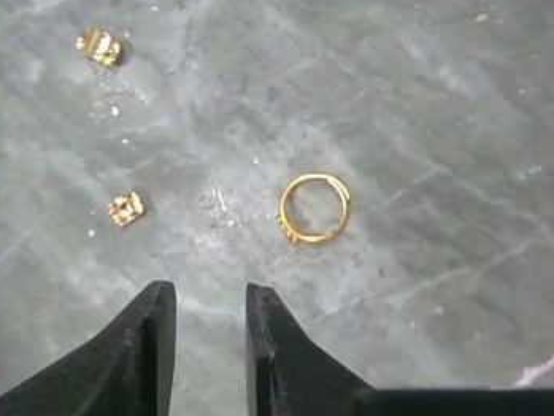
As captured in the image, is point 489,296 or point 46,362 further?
point 46,362

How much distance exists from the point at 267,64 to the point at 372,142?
0.041 m

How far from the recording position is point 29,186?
248mm

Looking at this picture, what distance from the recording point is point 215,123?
0.226m

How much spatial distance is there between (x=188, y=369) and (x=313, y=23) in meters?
0.125

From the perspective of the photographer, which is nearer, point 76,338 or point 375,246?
point 375,246

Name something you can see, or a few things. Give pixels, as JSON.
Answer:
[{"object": "gold ring", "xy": [315, 207]}]

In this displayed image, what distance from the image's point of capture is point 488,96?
203mm

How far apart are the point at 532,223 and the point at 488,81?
0.043 meters

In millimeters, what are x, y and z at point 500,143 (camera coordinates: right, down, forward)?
(65, -19, 204)

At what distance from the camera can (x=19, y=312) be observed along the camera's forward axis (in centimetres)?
25.8

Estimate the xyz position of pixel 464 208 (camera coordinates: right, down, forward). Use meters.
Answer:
(0.056, 0.000, 0.209)

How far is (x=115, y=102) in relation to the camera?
0.768 feet

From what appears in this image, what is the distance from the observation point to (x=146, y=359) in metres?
0.109

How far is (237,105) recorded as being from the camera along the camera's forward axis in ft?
0.731

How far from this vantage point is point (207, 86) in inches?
8.84

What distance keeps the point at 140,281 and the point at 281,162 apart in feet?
0.221

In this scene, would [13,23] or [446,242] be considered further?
[13,23]
